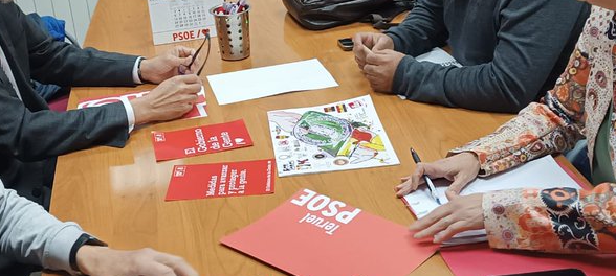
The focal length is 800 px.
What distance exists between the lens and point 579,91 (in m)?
1.61

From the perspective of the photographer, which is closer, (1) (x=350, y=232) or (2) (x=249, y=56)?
(1) (x=350, y=232)

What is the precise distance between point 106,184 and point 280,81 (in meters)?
0.61

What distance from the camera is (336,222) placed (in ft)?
4.71

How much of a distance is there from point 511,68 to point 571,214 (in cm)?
64

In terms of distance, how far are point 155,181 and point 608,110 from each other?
2.90ft

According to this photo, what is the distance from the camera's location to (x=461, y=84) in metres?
1.88

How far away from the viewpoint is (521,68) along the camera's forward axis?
1.84 meters

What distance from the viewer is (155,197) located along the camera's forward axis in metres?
1.57

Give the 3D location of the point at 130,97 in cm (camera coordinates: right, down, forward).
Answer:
(-46, -11, 205)

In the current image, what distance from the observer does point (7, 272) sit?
161 cm

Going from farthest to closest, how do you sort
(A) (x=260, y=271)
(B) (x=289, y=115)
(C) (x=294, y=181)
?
1. (B) (x=289, y=115)
2. (C) (x=294, y=181)
3. (A) (x=260, y=271)

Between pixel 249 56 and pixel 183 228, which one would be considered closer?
pixel 183 228

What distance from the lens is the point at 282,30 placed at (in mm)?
2495

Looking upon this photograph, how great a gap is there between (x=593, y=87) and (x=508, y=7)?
1.52 ft

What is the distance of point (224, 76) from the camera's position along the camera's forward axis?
214cm

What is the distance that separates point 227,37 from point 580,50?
3.26 feet

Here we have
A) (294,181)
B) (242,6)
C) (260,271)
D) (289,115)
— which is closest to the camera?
(260,271)

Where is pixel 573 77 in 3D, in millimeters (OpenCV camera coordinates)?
(522, -120, 1616)

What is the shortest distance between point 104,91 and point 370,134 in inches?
32.5

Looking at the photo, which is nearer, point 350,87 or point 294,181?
point 294,181

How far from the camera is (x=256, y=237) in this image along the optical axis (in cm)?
140

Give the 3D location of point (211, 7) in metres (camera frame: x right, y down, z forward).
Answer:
(-0.31, -0.41, 2.49)
